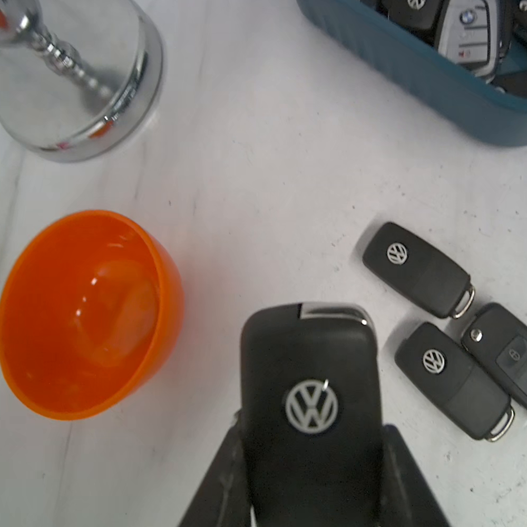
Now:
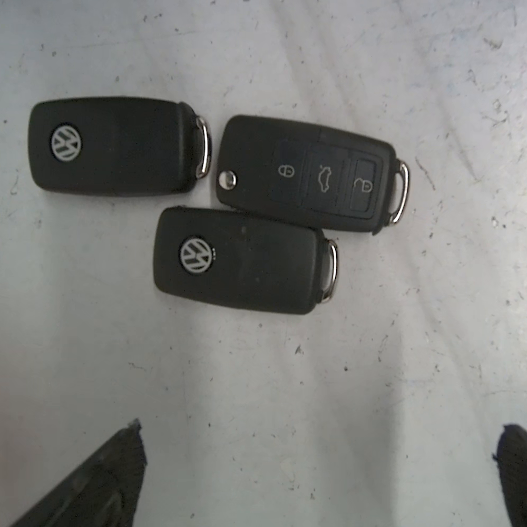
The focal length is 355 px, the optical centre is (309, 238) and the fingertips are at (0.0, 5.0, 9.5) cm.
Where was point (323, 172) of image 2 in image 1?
out of view
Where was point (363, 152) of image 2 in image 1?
out of view
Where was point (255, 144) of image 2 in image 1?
[503, 327]
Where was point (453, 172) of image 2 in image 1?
out of view
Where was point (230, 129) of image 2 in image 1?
[491, 308]
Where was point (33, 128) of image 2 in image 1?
[382, 233]
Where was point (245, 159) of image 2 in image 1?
[492, 331]
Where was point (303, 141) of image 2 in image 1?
out of view
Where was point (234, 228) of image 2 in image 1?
[464, 363]
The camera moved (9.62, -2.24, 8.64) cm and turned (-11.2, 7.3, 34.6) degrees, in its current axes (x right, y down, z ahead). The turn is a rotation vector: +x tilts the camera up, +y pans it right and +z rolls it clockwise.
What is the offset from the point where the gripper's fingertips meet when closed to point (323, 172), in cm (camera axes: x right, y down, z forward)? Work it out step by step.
Match in image 1: out of view, so can't triangulate
Depth by eye ≈ 11.9 cm
Right of the camera = (x − centre x) × depth ÷ focal length = (323 − 309) × 11.9 ÷ 355 = 0.5 cm
Down from the camera = (y − centre y) × depth ÷ focal length = (172 − 238) × 11.9 ÷ 355 = -2.2 cm
Offset = (right, down, depth) − fingertips = (0.5, -2.2, 11.9) − (0.0, 5.0, 9.5) = (0.5, -7.2, 2.4) cm
Is that point where the fingertips would close? no
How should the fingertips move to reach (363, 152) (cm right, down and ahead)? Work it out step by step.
Match in image 1: out of view, so can't triangulate
Depth by eye ≈ 11.8 cm
Right of the camera ≈ 1.8 cm
Down from the camera ≈ -2.7 cm
Offset = (right, down, depth) − fingertips = (1.8, -2.7, 11.8) − (0.0, 5.0, 9.5) = (1.8, -7.7, 2.3) cm
Is that point where the fingertips would close? no
